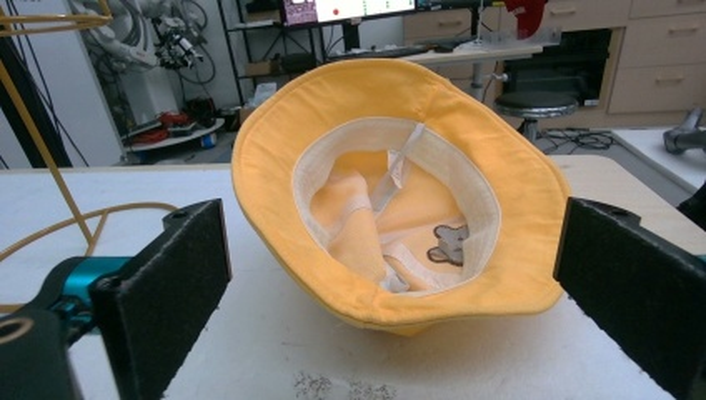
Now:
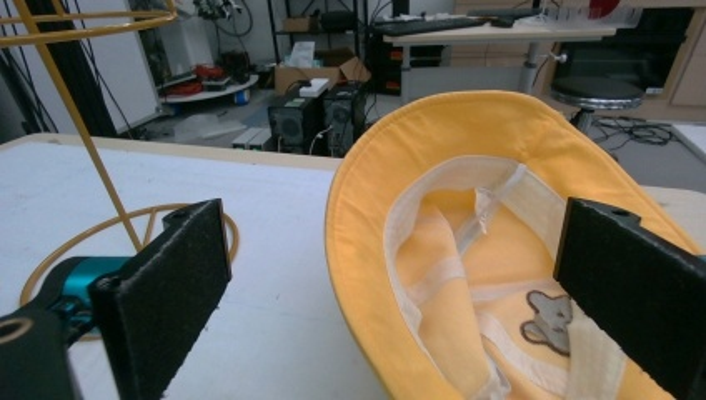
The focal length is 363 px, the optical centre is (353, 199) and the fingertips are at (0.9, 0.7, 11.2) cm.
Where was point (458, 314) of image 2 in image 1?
[362, 233]
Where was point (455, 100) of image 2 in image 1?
[348, 67]
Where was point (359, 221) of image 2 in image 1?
[266, 156]
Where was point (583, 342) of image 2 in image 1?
[471, 249]
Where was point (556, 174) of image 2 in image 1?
[449, 128]
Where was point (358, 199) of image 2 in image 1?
[266, 141]
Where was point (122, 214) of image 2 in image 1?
[77, 216]
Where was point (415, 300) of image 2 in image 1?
[330, 233]
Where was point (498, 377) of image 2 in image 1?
[397, 278]
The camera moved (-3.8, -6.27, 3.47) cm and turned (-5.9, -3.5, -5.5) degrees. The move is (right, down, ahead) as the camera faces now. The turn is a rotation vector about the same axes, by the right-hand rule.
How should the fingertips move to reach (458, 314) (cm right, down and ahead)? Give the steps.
Same point in image 1: (362, 233)
Lens distortion: small
Corrected for the turn = (362, 233) rotated by (5.9, 3.5, 5.5) degrees = (383, 197)
Shift in y = 197 - 314 = -117 px
Pixels from centre = 197 - 199 = -2 px
Depth = (focal length * move down - pixels from centre * move ahead) / shift = (363 * (-6.27) - (-2) * 3.47) / (-117) = (-2276.01 - (-6.94)) / (-117) = -2269.07 / (-117) = 19.4 cm
Right of the camera = (x - centre x) * depth / focal length = (458 - 353) * 19.4 / 363 = 5.6 cm
Down from the camera = (y - centre y) * depth / focal length = (314 - 199) * 19.4 / 363 = 6.1 cm
From the fingertips = (right, down, depth) - fingertips = (5.6, 6.1, 19.4) - (0.9, 0.7, 11.2) = (4.7, 5.4, 8.2) cm
Between the fingers? no
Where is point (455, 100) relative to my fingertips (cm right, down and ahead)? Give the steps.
Same point in image 1: (348, 67)
Lens distortion: small
Corrected for the turn = (348, 67) rotated by (5.9, 3.5, 5.5) degrees = (386, 24)
Shift in y = 24 - 100 = -76 px
Pixels from centre = 24 - 199 = -175 px
Depth = (focal length * move down - pixels from centre * move ahead) / shift = (363 * (-6.27) - (-175) * 3.47) / (-76) = (-2276.01 - (-607.25)) / (-76) = -1668.76 / (-76) = 22.0 cm
Right of the camera = (x - centre x) * depth / focal length = (455 - 353) * 22.0 / 363 = 6.2 cm
Down from the camera = (y - centre y) * depth / focal length = (100 - 199) * 22.0 / 363 = -6.0 cm
From the fingertips = (right, down, depth) - fingertips = (6.2, -6.0, 22.0) - (0.9, 0.7, 11.2) = (5.3, -6.7, 10.8) cm
Between the fingers? no
